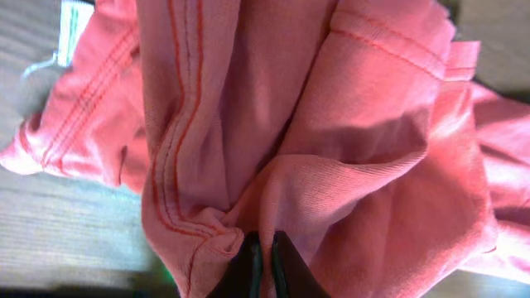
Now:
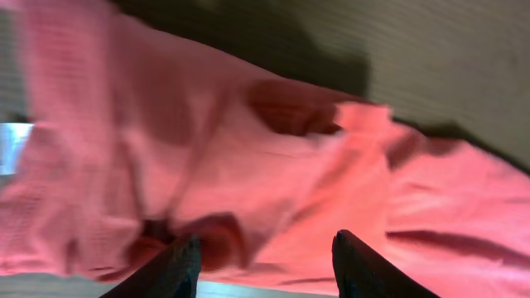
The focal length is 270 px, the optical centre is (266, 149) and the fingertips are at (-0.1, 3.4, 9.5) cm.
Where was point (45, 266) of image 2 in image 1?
[96, 172]
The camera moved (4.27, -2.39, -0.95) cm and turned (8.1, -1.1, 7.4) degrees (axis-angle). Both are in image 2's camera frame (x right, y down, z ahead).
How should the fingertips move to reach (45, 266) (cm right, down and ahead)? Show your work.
Same point in image 1: (96, 172)
Lens distortion: small
Without the rotation = (96, 172) rotated by (-8.1, 1.1, -7.4) degrees = (105, 233)
Shift in x = 105 - 45 = 60 px
Pixels from centre = 105 - 266 = -161 px
Depth = (focal length * move right - pixels from centre * move ahead) / shift = (270 * 4.27 - (-161) * (-0.95)) / 60 = (1152.9 - 152.95) / 60 = 999.95 / 60 = 16.7 cm
Right of the camera ≈ -13.9 cm
Down from the camera ≈ 7.3 cm
From the fingertips = (right, down, depth) - fingertips = (-13.9, 7.3, 16.7) - (-0.1, 3.4, 9.5) = (-13.8, 3.9, 7.2) cm
Would the fingertips close on that exact spot? no
